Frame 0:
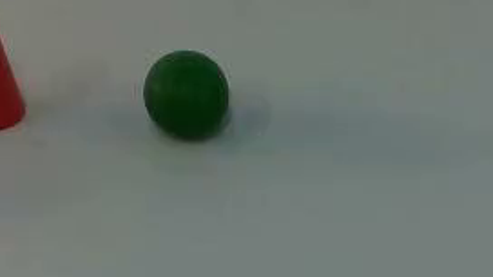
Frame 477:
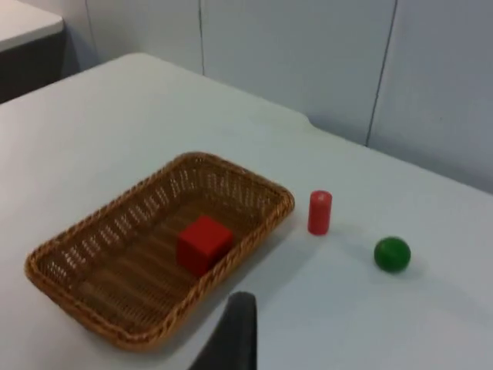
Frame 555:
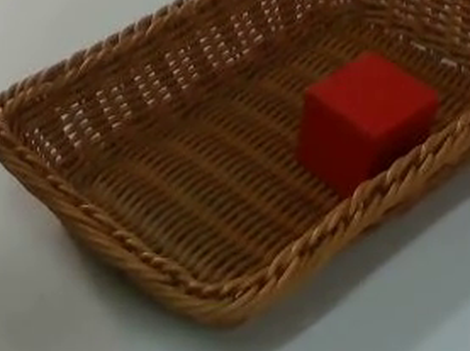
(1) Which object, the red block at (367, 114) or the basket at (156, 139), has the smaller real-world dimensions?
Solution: red block
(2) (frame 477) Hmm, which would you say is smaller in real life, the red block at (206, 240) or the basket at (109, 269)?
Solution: red block
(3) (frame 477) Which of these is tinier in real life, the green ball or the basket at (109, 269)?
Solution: green ball
